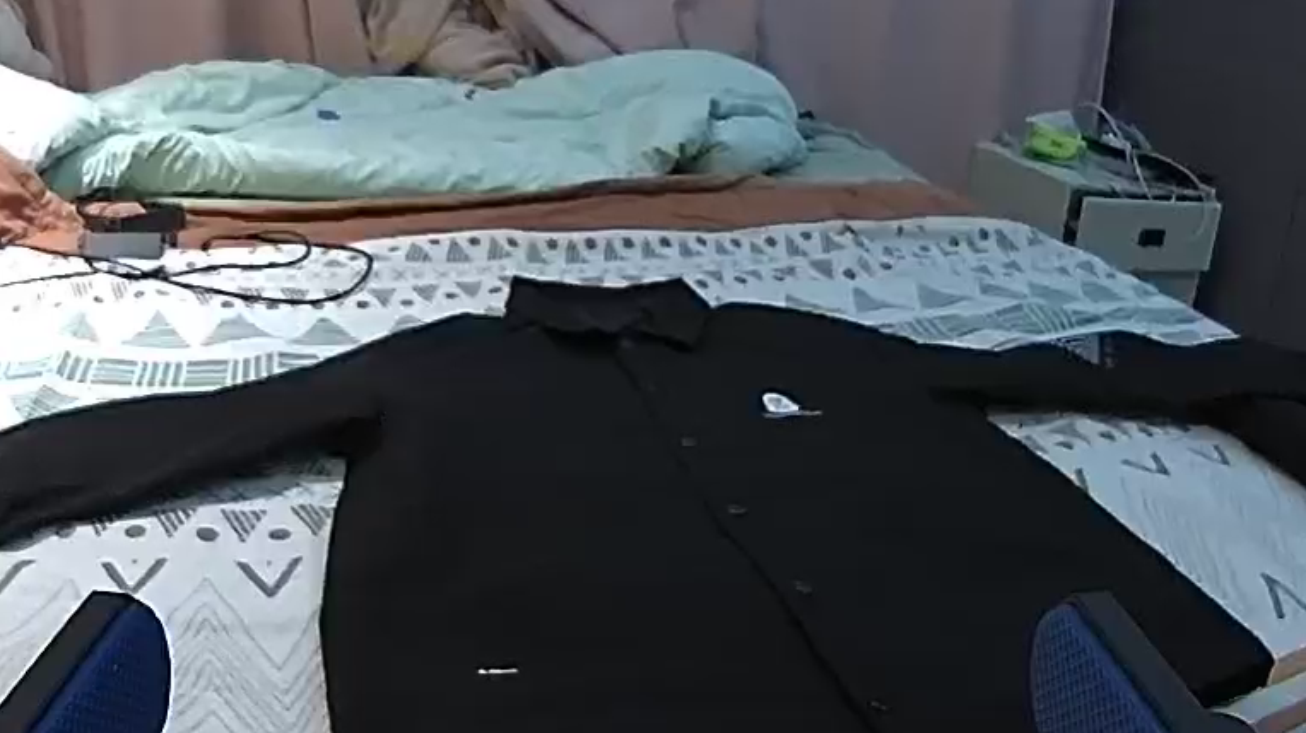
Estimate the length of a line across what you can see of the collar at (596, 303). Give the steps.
Physical size ≈ 18.8 cm
Endpoints: (508, 292), (707, 317)
Apparent size = √((707 - 508)² + (317 - 292)²) = 201 px
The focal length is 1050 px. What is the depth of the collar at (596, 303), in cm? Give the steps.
Distance from the camera = focal length · physical size / apparent size = 1050 · 18.8 / 201 = 98.2 cm
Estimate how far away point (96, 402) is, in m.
0.765
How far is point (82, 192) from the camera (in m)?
1.314
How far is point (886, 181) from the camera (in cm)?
167.3
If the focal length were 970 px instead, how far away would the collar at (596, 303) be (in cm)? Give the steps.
Distance from the camera = focal length · physical size / apparent size = 970 · 18.8 / 201 = 90.7 cm
